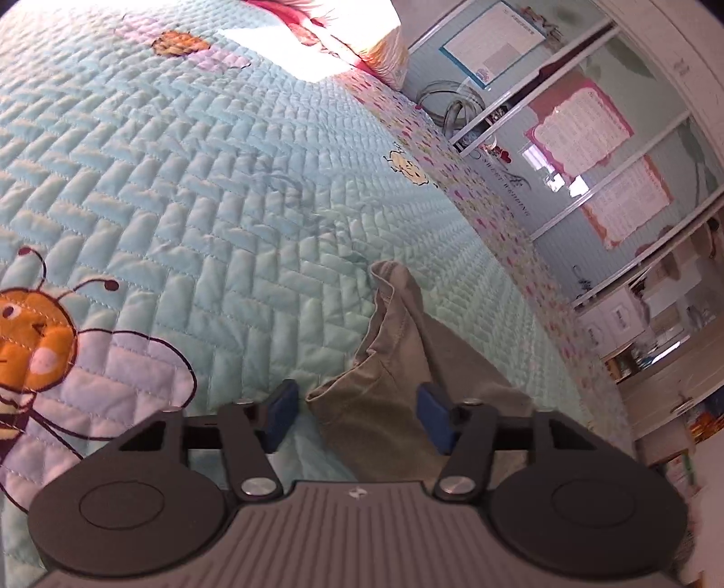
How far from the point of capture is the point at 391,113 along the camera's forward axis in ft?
2.466

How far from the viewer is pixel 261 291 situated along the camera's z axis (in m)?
0.171

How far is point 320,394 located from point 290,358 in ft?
0.077

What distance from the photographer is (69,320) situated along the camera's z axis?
0.312 ft

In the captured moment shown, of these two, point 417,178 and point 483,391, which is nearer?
point 483,391

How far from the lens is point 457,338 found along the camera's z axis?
27.8 centimetres

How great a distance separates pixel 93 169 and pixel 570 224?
7.335 feet

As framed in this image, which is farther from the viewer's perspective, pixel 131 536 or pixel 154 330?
pixel 154 330

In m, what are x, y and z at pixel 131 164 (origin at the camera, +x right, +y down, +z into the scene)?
(-0.131, -0.082, 0.152)

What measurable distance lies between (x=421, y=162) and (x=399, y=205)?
1.065 ft

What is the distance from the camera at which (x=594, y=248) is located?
1.718 m

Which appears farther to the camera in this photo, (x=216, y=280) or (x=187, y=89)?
(x=187, y=89)

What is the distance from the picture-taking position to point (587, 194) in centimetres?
162.1

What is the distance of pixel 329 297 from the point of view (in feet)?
0.669

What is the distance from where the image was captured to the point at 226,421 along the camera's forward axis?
8.7cm

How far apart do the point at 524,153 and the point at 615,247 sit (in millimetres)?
836

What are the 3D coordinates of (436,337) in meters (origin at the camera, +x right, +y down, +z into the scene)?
(0.062, 0.025, 0.256)

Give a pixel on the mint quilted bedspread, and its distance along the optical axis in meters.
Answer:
[204,181], 0.187 meters
